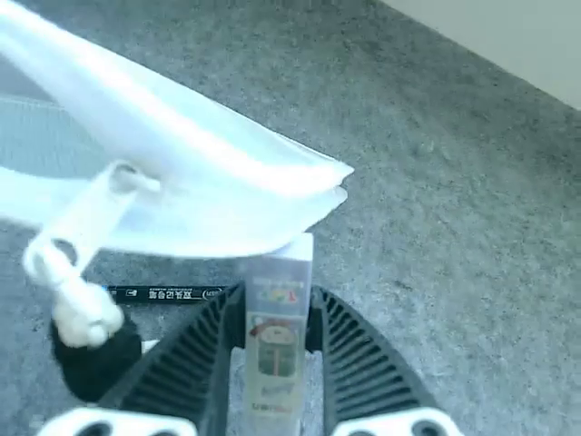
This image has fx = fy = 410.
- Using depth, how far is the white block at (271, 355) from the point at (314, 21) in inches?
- 13.7 in
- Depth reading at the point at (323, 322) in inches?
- 4.3 in
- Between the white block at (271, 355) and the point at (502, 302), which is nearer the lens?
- the white block at (271, 355)
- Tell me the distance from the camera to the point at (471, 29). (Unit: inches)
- 14.9 in
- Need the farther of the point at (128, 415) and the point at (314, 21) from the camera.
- the point at (314, 21)
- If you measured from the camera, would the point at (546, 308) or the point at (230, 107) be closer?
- the point at (546, 308)
